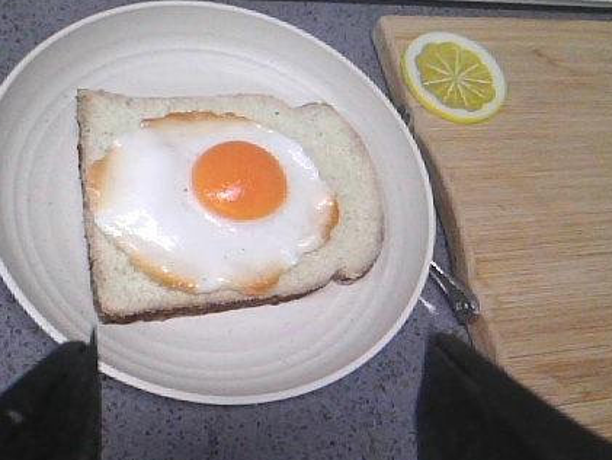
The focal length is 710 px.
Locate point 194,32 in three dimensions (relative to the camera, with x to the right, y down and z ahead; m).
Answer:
(-0.056, -0.098, 0.351)

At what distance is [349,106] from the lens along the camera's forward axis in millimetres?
355

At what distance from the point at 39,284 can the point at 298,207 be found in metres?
0.11

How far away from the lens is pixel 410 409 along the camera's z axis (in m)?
0.30

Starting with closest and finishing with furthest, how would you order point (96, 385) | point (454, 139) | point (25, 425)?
point (25, 425), point (96, 385), point (454, 139)

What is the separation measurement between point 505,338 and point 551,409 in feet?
0.79

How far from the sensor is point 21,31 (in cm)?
34.0

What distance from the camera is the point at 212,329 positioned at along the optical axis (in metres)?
0.29

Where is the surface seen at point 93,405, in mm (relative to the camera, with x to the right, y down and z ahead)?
(-31, 26, 104)

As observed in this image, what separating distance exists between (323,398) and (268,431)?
0.03 metres

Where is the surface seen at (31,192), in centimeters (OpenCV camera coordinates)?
(-11.6, -1.6, 29.5)

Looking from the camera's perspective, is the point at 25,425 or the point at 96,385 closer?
the point at 25,425

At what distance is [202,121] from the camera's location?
31.6 centimetres

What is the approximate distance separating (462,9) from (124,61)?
0.722ft

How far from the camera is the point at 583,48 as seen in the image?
1.435 ft

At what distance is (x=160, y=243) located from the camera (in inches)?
11.08

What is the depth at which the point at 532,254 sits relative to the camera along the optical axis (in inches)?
13.85

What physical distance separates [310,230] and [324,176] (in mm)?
30

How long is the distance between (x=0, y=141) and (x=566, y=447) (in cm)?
26.3

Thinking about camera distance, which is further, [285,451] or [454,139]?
[454,139]

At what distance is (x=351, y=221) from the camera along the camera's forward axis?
322 mm

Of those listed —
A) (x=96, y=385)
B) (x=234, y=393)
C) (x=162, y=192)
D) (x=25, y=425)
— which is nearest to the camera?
(x=25, y=425)
